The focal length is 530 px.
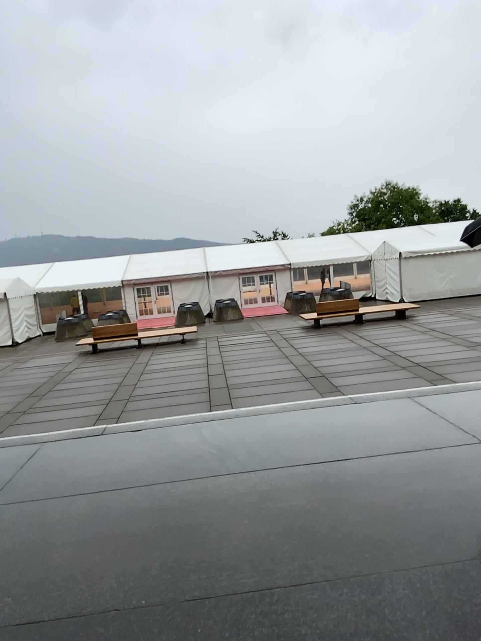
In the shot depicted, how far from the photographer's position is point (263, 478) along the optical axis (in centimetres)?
356

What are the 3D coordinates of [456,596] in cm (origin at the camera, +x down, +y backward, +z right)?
(114, -218, 88)

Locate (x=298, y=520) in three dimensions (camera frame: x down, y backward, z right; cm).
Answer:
(112, -294, 31)

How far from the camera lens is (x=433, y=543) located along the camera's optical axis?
2574 mm

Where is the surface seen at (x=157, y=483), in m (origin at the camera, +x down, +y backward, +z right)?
(1.13, -3.65, -0.57)

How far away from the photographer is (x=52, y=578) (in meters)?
2.60

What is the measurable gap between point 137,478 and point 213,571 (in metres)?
1.37

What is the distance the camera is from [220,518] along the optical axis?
3062 millimetres

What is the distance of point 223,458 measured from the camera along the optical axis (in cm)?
399

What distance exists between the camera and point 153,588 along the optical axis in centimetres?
245

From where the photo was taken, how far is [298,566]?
8.22 feet

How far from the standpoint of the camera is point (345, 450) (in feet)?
12.8

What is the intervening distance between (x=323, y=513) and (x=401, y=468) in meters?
0.78

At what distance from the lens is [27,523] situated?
10.6 ft
